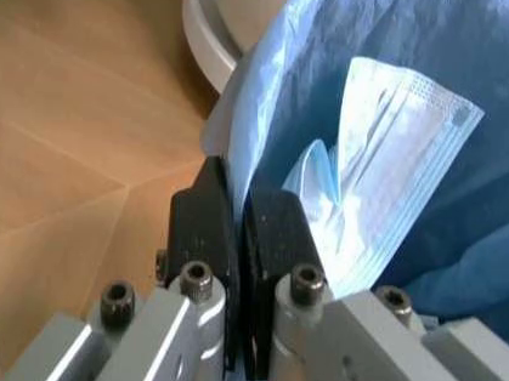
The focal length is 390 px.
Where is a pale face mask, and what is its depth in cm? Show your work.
Position in the image: (365, 191)
Edges: (314, 142), (421, 211)
Size in the image = sqrt((421 - 314)^2 + (211 - 142)^2) = 127 px
Actual size ≈ 7.0 cm
Distance = focal length * actual size / size in the image = 390 * 7.0 / 127 = 21.5 cm
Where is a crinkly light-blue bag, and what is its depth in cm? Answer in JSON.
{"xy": [430, 11], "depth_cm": 18.4}
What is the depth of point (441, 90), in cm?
20.6
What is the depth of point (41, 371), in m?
0.079
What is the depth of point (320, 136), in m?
0.213
